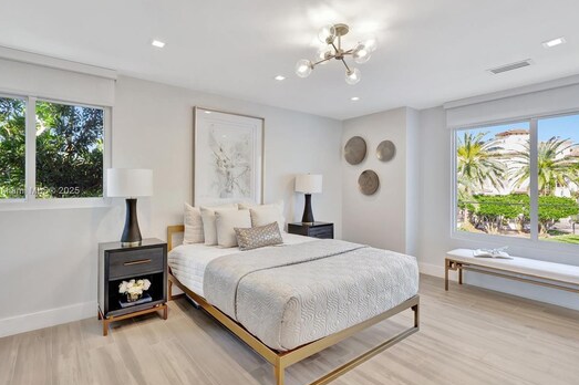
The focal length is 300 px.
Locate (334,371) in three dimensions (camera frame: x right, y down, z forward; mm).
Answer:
(335, 1313, 2205)

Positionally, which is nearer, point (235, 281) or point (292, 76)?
point (235, 281)

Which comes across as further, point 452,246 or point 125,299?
point 452,246

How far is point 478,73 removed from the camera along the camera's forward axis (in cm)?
319

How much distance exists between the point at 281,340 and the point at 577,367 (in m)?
2.29

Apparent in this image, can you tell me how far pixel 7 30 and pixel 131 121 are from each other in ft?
3.94

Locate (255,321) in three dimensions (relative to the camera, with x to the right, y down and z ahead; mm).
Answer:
(-233, 882, 2057)

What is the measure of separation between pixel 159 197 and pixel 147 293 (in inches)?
43.0

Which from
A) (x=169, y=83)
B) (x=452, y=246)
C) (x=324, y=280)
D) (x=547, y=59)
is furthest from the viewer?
(x=452, y=246)

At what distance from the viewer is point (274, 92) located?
3.93 meters

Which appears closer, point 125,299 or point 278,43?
point 278,43

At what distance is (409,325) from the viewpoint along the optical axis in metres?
2.94

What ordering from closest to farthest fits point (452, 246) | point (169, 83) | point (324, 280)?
point (324, 280)
point (169, 83)
point (452, 246)

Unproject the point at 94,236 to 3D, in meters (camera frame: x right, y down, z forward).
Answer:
(-2.07, 0.46, 3.21)

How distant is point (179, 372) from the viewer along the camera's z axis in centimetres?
221

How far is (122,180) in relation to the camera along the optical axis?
9.61ft

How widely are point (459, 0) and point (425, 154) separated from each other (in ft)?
9.92

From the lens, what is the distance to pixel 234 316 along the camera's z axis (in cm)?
228

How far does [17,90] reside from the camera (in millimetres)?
2805

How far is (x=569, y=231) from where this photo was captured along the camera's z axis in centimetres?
349

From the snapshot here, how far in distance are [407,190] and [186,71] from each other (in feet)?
11.3

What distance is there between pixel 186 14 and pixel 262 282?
1990 mm

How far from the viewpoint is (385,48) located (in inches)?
103
